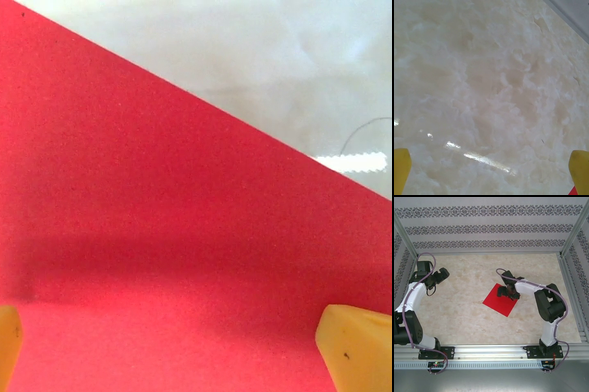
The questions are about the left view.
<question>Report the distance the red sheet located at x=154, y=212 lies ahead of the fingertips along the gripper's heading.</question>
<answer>0.011m.</answer>
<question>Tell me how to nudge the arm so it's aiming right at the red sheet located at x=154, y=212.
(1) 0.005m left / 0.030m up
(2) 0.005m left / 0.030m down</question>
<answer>1</answer>
